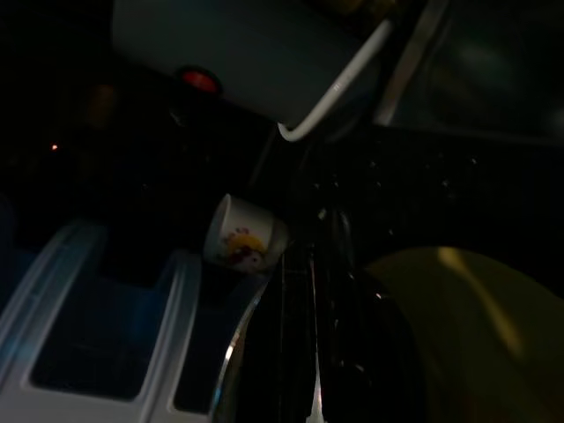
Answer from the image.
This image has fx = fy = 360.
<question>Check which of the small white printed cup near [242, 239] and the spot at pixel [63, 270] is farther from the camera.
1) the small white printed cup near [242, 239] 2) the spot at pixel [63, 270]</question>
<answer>1)</answer>
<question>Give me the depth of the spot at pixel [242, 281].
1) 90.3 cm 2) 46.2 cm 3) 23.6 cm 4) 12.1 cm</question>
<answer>2)</answer>
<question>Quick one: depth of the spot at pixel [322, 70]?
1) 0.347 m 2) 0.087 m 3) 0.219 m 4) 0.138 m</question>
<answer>1)</answer>
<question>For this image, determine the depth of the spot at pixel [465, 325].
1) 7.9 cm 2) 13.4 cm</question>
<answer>2)</answer>
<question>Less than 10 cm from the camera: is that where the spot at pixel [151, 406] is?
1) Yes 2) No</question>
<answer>2)</answer>
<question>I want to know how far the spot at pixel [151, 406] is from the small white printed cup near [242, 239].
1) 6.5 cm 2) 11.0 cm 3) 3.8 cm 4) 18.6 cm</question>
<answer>4)</answer>
